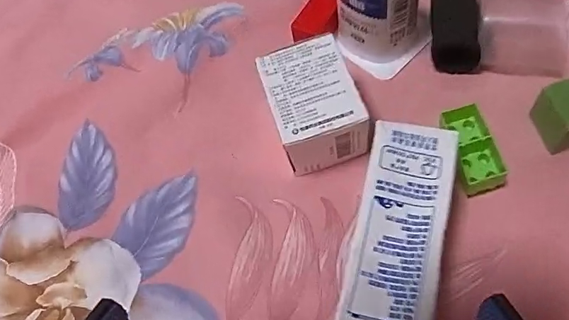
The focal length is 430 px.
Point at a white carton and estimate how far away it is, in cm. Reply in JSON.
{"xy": [318, 109], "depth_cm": 20.3}
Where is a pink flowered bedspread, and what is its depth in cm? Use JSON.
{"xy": [39, 129], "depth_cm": 26.6}
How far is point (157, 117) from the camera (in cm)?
25.8
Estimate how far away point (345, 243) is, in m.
0.211
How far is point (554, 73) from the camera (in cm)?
23.8
